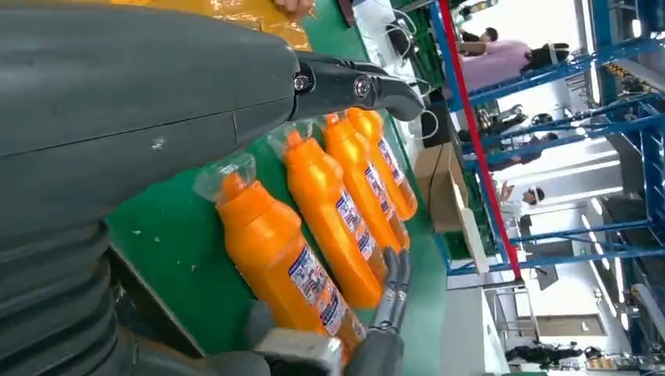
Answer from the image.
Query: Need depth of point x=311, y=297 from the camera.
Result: I'd estimate 37.1cm.
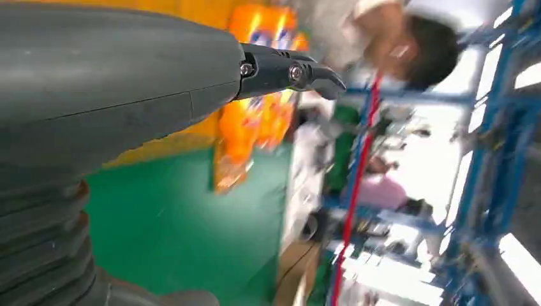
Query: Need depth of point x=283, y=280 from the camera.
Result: I'd estimate 97.8cm.
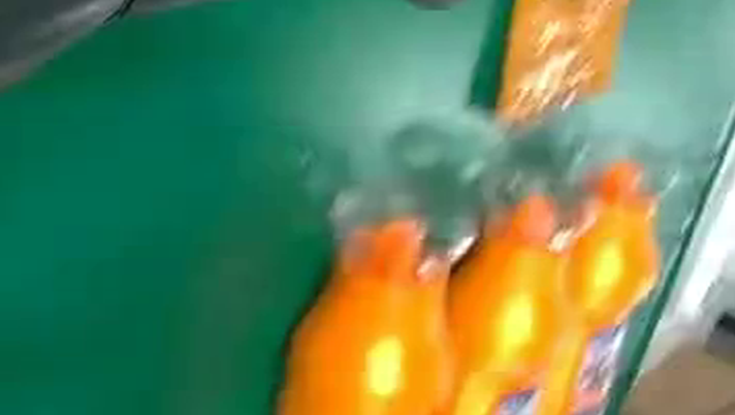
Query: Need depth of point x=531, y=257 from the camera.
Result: I'd estimate 48.9cm.
